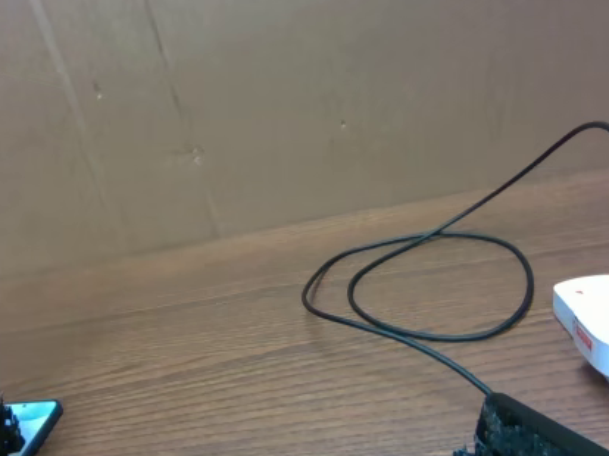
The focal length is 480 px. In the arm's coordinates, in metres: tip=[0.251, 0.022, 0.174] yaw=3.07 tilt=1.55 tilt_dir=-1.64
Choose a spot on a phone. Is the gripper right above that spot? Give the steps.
Phone: at (37, 414)
Spot straight below the gripper: below the picture
Error right in the picture ≈ -0.229 m
Error up in the picture ≈ 0.224 m
Picture right, in the arm's axes = (cos(yaw), sin(yaw)) = (cos(3.07), sin(3.07)) = (-0.997, 0.072)
Picture up, in the arm's axes = (-sin(yaw), cos(yaw)) = (-0.072, -0.997)
Move = error right * picture right + error up * picture up = -0.229 * (-0.997, 0.072) + 0.224 * (-0.072, -0.997) = (0.212, -0.240) m
New position = tip + move = (0.251, 0.022) + (0.212, -0.240) = (0.463, -0.218) m
Distance to move = sqrt(0.212^2 + (-0.240)^2) = 0.320 m
Lined up (within 0.02 m)? 0.320 >= 0.02, so no
